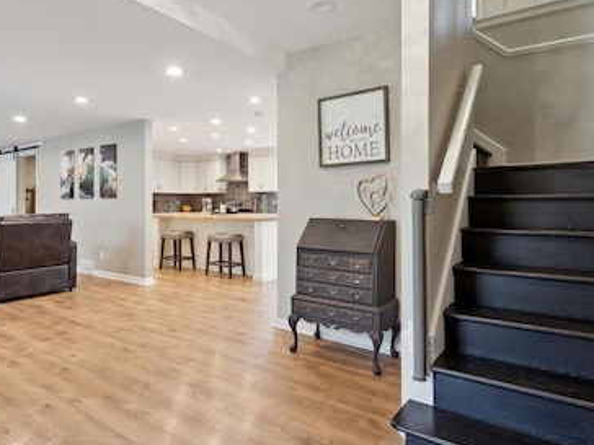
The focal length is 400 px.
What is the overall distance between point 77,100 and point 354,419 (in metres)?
4.39

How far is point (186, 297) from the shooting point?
4771 mm

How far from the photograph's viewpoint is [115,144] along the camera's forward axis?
5.77 meters

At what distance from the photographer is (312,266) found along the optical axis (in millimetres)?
3017

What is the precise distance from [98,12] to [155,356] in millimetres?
2372

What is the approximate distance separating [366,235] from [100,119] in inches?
176

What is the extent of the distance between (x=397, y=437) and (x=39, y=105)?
16.6 feet

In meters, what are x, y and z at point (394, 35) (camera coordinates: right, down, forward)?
(0.70, -1.42, 3.09)

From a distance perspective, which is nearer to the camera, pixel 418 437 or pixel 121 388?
pixel 418 437

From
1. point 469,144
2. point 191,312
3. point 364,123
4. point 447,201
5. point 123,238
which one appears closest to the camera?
point 447,201

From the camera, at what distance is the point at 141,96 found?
4340 mm

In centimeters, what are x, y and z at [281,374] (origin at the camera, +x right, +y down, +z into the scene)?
(-13, 98, 270)

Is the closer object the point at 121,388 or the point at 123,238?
the point at 121,388

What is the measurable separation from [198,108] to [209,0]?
8.46ft

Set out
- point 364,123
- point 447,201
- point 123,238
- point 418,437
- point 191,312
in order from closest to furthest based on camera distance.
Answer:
point 418,437 → point 447,201 → point 364,123 → point 191,312 → point 123,238

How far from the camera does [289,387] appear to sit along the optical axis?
2.52 metres

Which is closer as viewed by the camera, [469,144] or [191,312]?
[469,144]

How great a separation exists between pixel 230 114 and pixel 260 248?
79.4 inches

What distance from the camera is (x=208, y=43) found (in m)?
2.90

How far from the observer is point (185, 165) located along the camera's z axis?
9.89 metres

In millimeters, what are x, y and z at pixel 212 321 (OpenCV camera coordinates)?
(-827, 929, 3800)

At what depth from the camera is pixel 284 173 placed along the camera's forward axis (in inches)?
141

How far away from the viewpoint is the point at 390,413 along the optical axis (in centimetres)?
229
